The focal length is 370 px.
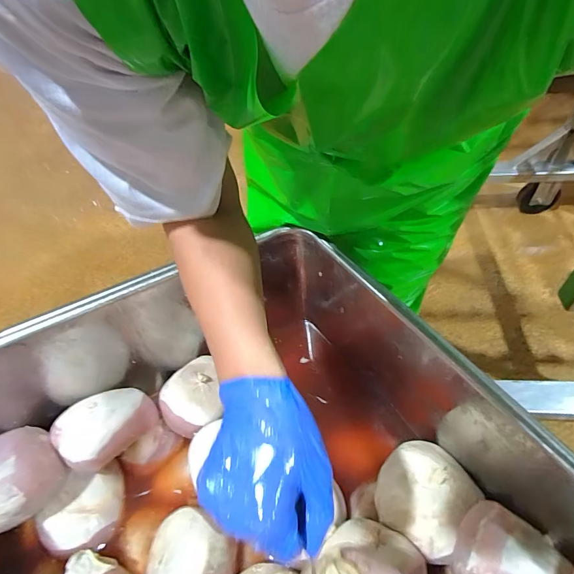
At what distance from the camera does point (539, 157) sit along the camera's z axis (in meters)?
1.465

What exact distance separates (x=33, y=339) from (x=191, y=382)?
23.4 cm

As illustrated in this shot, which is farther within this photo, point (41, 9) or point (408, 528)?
point (408, 528)

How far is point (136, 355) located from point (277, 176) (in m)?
0.393

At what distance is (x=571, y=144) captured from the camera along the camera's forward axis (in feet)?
4.439

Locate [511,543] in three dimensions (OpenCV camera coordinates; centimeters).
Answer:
(23.2, 26.5, 35.6)

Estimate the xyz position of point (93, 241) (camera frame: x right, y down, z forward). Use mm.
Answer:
(-950, -216, 1856)

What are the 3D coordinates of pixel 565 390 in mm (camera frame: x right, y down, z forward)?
(678, 255, 862)

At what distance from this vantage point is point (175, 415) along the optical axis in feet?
1.979

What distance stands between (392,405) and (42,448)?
55.3 cm

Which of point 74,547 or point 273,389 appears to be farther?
point 74,547

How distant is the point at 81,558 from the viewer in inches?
19.61

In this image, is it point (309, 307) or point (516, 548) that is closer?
point (516, 548)

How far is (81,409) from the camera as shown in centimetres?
58.8

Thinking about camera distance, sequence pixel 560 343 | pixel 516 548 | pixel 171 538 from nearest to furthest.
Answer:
pixel 516 548
pixel 171 538
pixel 560 343

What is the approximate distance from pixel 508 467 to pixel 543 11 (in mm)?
487

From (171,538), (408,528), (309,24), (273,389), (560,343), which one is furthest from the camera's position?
(560,343)

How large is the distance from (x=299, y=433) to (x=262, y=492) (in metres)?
0.043

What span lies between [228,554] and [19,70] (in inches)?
22.56

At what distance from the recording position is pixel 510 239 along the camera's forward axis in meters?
1.528

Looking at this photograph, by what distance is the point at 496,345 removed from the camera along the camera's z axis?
1167 mm

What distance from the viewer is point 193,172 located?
284mm

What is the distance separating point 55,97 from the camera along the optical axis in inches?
8.51
